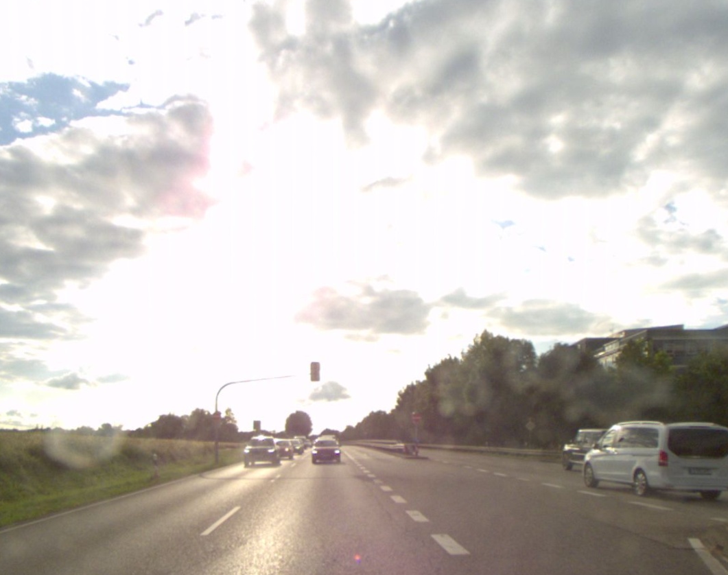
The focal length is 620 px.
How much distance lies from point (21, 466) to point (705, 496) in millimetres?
20324

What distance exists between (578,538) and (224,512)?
7437 mm

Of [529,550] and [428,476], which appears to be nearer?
[529,550]

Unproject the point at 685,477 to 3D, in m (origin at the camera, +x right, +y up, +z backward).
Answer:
(7.11, -4.21, -13.79)

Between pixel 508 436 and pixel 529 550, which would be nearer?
pixel 529 550

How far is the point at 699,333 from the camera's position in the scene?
256 feet

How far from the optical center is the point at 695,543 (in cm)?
876

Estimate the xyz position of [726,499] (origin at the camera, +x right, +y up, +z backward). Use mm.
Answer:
(7985, -4667, -13645)

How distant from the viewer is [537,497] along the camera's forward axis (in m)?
15.7

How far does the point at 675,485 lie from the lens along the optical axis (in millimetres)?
13947

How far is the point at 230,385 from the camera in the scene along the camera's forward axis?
3952 cm

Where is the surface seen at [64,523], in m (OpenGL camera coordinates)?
(-6.06, -4.64, -11.47)

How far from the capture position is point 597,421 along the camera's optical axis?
159 feet

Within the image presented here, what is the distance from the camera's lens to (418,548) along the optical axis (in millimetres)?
8582

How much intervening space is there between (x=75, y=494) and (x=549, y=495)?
14046mm

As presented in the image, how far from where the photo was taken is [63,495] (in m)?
18.8

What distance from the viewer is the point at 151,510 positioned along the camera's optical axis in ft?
44.1

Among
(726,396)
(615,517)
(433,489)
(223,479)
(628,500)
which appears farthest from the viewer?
(726,396)

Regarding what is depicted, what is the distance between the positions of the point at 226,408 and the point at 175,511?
26.6m

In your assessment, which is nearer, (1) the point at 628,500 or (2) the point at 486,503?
(2) the point at 486,503

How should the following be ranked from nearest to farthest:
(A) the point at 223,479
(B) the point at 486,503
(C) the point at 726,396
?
1. (B) the point at 486,503
2. (A) the point at 223,479
3. (C) the point at 726,396

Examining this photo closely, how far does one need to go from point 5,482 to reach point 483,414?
5315cm

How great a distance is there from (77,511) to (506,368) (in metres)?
57.1
